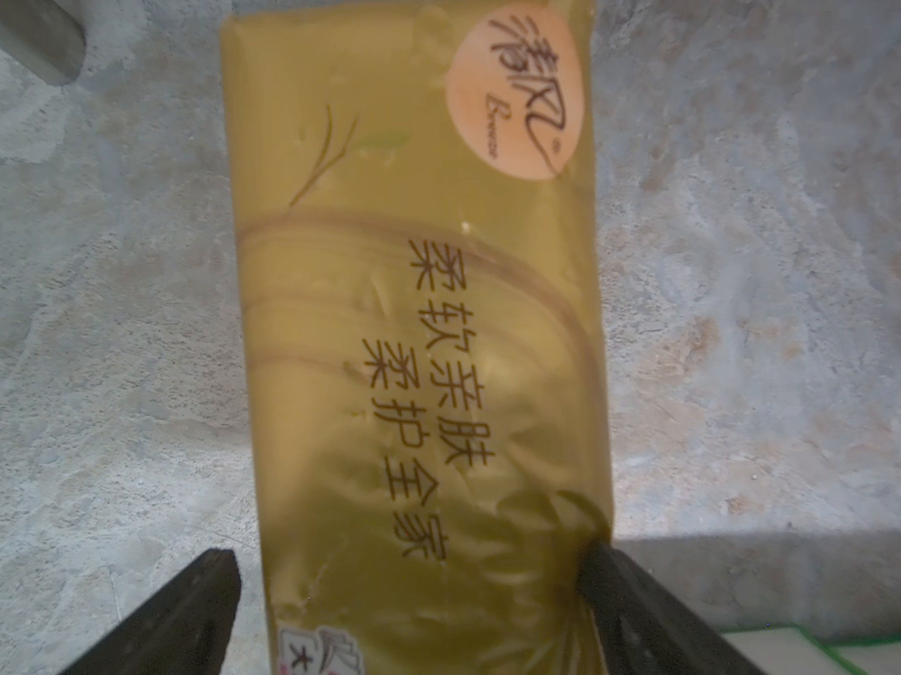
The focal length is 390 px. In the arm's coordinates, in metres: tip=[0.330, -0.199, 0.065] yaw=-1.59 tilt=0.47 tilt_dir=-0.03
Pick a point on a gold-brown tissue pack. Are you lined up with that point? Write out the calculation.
Gold-brown tissue pack: pixel (412, 136)
Where the gripper would land: (416, 559)
Offset right in the picture ≈ 0.000 m
Offset up in the picture ≈ 0.087 m
Picture right, in the arm's axes = (cos(yaw), sin(yaw)) = (cos(-1.59), sin(-1.59)) = (-0.019, -1.000)
Picture up, in the arm's axes = (-sin(yaw), cos(yaw)) = (1.000, -0.019)
Move = offset right · picture right + offset up · picture up = 0.000 · (-0.019, -1.000) + 0.087 · (1.000, -0.019) = (0.087, -0.002) m
Goal = tip + move = (0.330, -0.199) + (0.087, -0.002) = (0.417, -0.201) m
Length of the move = √(0.087² + (-0.002)²) = 0.087 m
Lined up (within 0.02 m)? 0.087 ≥ 0.02, so no
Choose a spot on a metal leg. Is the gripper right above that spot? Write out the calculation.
Metal leg: pixel (16, 16)
Where the gripper would land: (416, 559)
Offset right in the picture ≈ -0.127 m
Offset up in the picture ≈ 0.148 m
Picture right, in the arm's axes = (cos(yaw), sin(yaw)) = (cos(-1.59), sin(-1.59)) = (-0.019, -1.000)
Picture up, in the arm's axes = (-sin(yaw), cos(yaw)) = (1.000, -0.019)
Move = offset right · picture right + offset up · picture up = -0.127 · (-0.019, -1.000) + 0.148 · (1.000, -0.019) = (0.150, 0.124) m
Goal = tip + move = (0.330, -0.199) + (0.150, 0.124) = (0.480, -0.075) m
Length of the move = √(0.150² + 0.124²) = 0.195 m
Lined up (within 0.02 m)? 0.195 ≥ 0.02, so no
